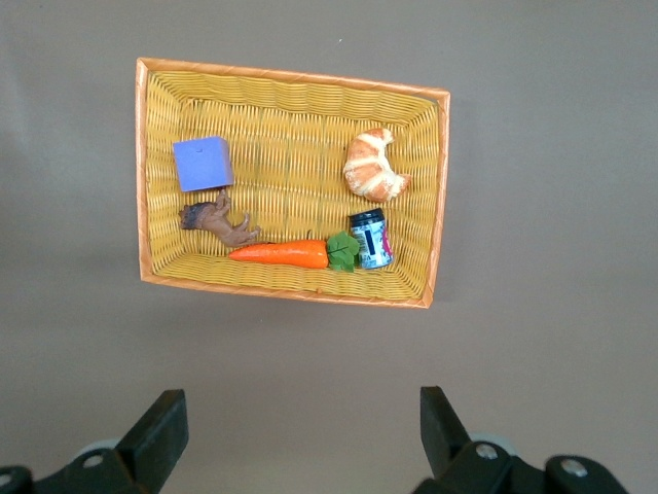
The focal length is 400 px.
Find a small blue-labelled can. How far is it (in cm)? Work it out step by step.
Position in the image: (368, 225)
Opposite edges: (364, 212), (379, 267)
Size in the image = sqrt((379 - 364)^2 + (267 - 212)^2) = 57 px
Real size ≈ 7.7 cm
Distance = focal length * real size / size in the image = 400 * 7.7 / 57 = 54.0 cm
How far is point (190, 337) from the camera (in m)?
0.586
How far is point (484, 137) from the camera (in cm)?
56.0
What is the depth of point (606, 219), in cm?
58.0
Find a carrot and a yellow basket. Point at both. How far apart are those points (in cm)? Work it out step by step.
Carrot: at (300, 252), depth ≈ 54.9 cm
Yellow basket: at (289, 124), depth ≈ 54.6 cm
Gap across the image ≈ 17.7 cm
Depth gap = 54.9 - 54.6 = 0.3 cm
Total distance = sqrt(gap across the image^2 + depth gap^2) = sqrt(17.7^2 + 0.3^2) = 17.7 cm
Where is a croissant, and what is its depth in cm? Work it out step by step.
Position in the image: (371, 179)
Opposite edges: (359, 135), (388, 200)
Size in the image = sqrt((388 - 359)^2 + (200 - 135)^2) = 71 px
Real size ≈ 9.4 cm
Distance = focal length * real size / size in the image = 400 * 9.4 / 71 = 53.0 cm
